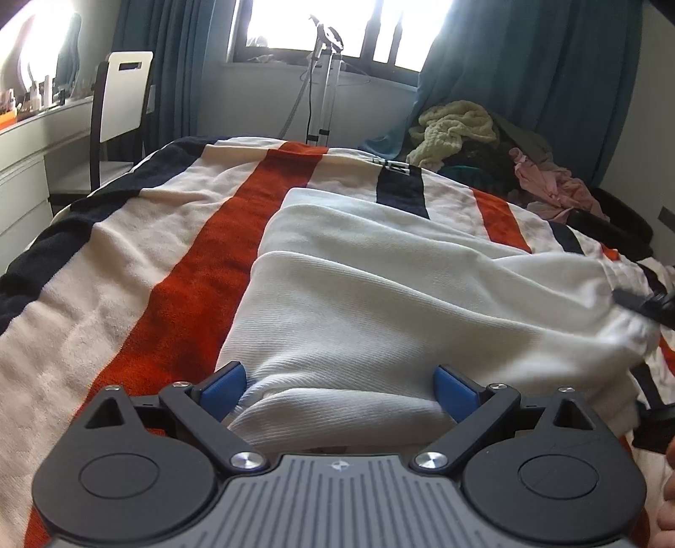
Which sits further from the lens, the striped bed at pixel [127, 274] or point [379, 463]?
striped bed at pixel [127, 274]
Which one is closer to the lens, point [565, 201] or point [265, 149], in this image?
point [265, 149]
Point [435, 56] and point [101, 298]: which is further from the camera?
point [435, 56]
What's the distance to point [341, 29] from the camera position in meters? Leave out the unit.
1.389
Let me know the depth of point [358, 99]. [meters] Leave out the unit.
1.522
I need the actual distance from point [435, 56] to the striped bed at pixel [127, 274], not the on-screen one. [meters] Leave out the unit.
1.755
